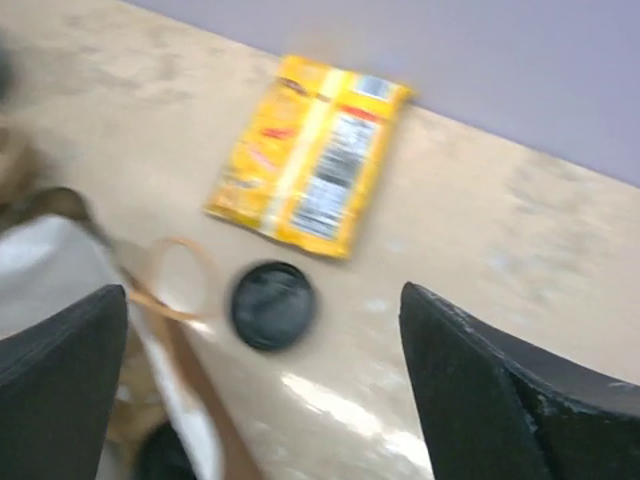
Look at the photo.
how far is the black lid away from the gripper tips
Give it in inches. 15.8 inches
